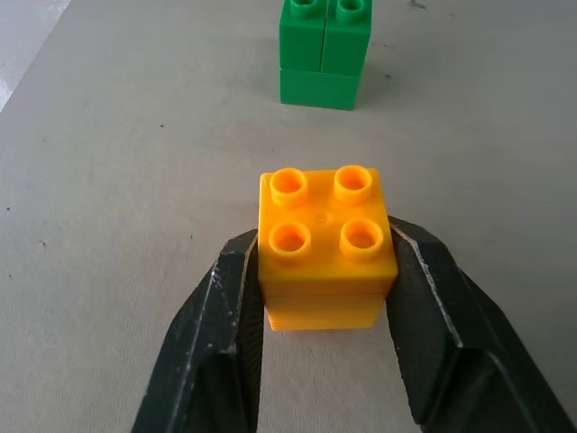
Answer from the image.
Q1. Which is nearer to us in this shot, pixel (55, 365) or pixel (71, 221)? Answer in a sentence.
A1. It's pixel (55, 365).

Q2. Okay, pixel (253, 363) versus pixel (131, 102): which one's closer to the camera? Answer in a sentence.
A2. The closer one is pixel (253, 363).

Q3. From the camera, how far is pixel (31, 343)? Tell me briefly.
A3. Looks like 10cm.

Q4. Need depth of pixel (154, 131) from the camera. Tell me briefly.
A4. 14cm, roughly.

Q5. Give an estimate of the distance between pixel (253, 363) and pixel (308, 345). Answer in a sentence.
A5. They're about 2cm apart.

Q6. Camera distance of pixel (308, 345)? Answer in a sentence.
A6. I'd say 9cm.

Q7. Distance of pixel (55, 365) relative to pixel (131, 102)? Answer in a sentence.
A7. It comes to 10cm.

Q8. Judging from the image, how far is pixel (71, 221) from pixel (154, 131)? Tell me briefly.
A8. Approximately 4cm.

